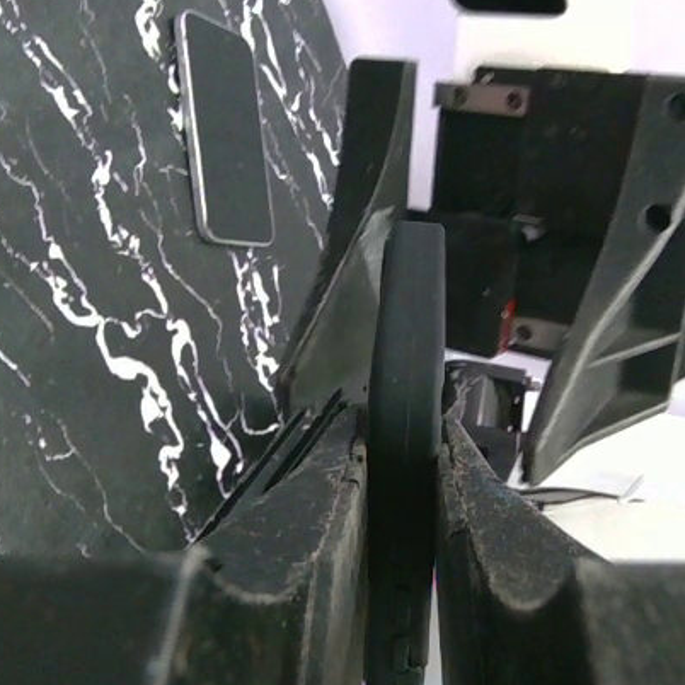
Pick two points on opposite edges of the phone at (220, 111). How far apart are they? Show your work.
Actual size ≈ 14.9 cm
Endpoints: (210, 21), (237, 245)
Size in the image = √((237 − 210)² + (245 − 21)²) = 226 px
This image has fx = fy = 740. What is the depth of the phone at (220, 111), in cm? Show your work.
Depth = focal length × actual size / size in the image = 740 × 14.9 / 226 = 48.8 cm
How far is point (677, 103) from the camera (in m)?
0.208
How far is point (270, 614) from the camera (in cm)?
4.3
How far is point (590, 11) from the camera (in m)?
0.231
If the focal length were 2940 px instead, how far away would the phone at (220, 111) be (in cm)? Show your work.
Depth = focal length × actual size / size in the image = 2940 × 14.9 / 226 = 193.8 cm
